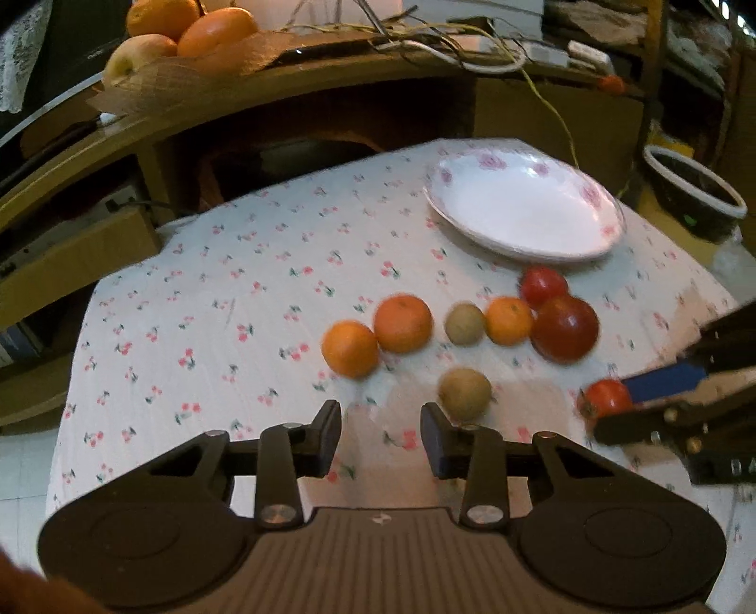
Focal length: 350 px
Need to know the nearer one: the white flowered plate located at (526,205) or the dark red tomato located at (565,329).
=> dark red tomato
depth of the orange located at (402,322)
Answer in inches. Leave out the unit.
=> 7.6
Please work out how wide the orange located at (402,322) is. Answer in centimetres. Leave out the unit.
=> 3.3
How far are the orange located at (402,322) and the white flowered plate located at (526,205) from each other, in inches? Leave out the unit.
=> 7.6
